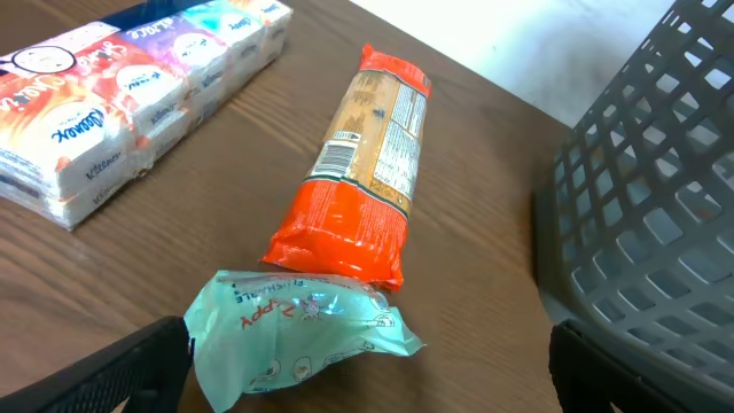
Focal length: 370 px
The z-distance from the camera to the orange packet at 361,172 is 28 cm.
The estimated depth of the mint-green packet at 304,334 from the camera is 18 cm.
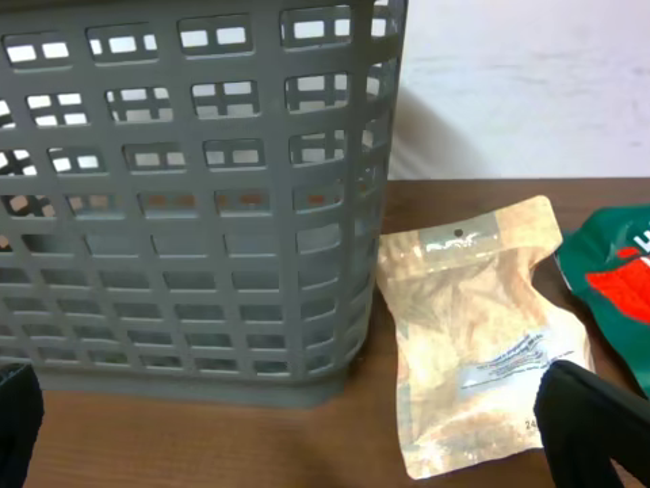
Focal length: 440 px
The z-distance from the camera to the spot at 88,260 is 22 cm.
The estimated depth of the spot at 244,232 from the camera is 20 cm.
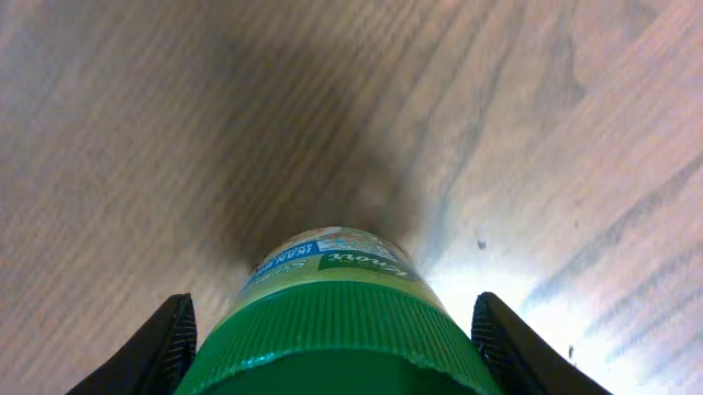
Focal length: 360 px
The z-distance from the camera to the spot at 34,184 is 14 cm.
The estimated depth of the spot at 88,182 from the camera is 14 cm.
